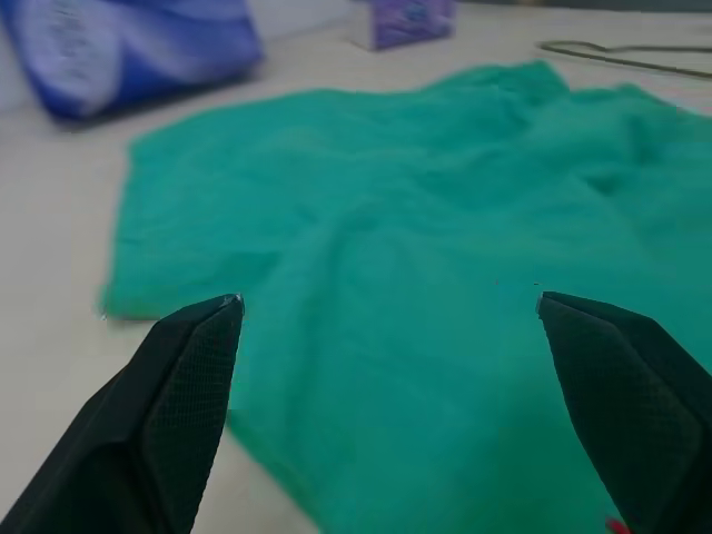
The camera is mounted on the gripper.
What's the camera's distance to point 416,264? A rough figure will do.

~19 cm

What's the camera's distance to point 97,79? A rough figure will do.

~42 cm

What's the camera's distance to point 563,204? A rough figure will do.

~22 cm

